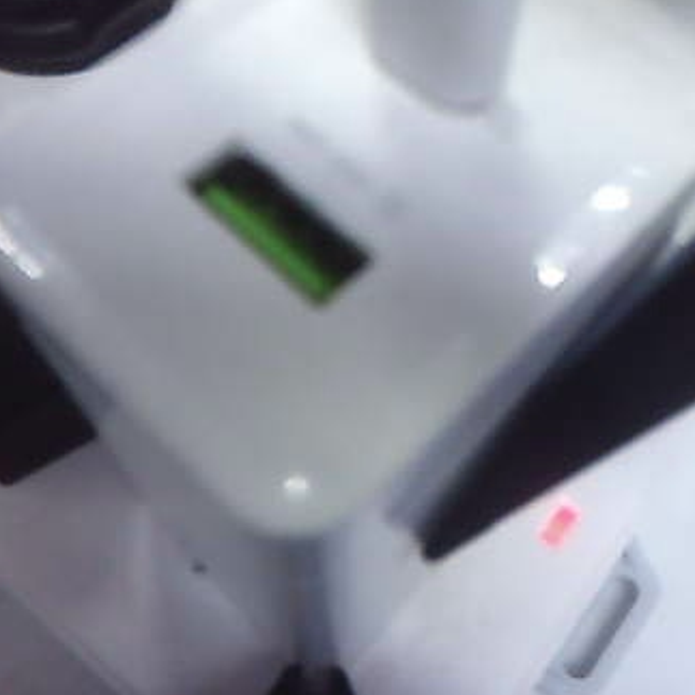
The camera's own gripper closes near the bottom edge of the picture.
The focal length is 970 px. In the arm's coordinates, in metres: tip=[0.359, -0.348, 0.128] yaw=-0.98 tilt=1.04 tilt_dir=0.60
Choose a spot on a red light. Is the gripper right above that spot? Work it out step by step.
Red light: pixel (560, 523)
Going straight down, the gripper lands at: (314, 675)
Offset right in the image ~ 0.031 m
Offset up in the image ~ 0.028 m
Image right, in the arm's axes = (cos(yaw), sin(yaw)) = (cos(-0.98), sin(-0.98)) = (0.557, -0.830)
Image up, in the arm's axes = (-sin(yaw), cos(yaw)) = (0.830, 0.557)
Move = offset right * image right + offset up * image up = 0.031 * (0.557, -0.830) + 0.028 * (0.830, 0.557) = (0.041, -0.010) m
Goal = tip + move = (0.359, -0.348) + (0.041, -0.010) = (0.400, -0.358) m
Length of the move = sqrt(0.041**2 + (-0.010)**2) = 0.042 m
Lined up (within 0.02 m)? 0.042 >= 0.02, so no
